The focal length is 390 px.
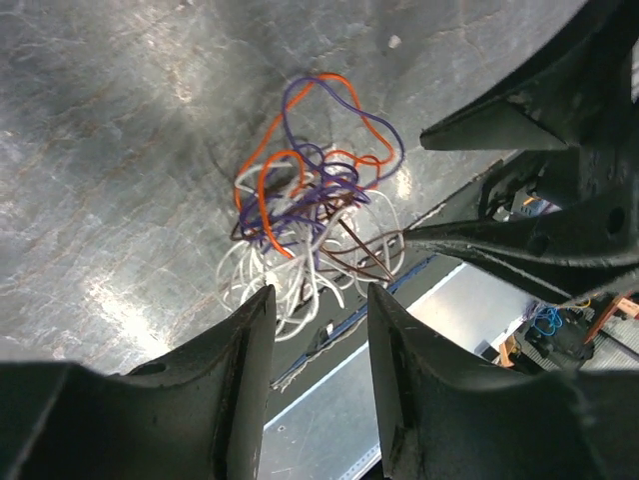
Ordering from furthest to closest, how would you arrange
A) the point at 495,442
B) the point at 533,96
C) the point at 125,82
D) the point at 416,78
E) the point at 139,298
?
the point at 416,78
the point at 139,298
the point at 533,96
the point at 125,82
the point at 495,442

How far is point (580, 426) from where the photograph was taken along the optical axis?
0.03m

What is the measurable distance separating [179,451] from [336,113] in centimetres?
18.0

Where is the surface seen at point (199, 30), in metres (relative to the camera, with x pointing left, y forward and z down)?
(0.046, 0.142, -0.077)

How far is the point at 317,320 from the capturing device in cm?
30.7

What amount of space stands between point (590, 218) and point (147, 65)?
15.8cm

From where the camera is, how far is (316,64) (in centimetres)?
18.1

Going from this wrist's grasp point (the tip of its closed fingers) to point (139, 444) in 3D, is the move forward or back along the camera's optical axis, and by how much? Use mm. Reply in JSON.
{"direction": "back", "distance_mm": 103}

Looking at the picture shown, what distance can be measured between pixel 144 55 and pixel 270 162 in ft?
0.23

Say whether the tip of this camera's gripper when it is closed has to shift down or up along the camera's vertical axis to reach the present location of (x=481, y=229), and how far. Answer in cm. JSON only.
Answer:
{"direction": "up", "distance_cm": 2.4}

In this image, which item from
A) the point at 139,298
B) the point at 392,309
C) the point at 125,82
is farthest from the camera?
the point at 139,298

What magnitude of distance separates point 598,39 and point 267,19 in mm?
122

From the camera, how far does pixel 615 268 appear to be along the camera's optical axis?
0.415 feet

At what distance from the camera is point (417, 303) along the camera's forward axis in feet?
1.35

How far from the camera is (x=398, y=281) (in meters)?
0.36

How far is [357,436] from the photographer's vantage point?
0.54 metres

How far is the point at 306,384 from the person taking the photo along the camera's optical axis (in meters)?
0.35

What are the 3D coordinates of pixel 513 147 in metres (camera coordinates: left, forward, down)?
(-0.097, 0.201, -0.048)

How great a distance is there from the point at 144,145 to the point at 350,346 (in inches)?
10.64

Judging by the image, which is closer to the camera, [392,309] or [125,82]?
[392,309]

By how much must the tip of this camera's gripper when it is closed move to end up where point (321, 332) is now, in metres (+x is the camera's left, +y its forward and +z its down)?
(0.001, 0.171, 0.055)

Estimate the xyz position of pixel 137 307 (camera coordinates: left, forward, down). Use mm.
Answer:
(94, 194, 33)

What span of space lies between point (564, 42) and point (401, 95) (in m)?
0.09

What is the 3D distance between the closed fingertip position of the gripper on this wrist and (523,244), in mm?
78

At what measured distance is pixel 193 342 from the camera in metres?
0.09

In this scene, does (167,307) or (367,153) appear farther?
(367,153)

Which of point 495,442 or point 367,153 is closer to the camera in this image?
point 495,442
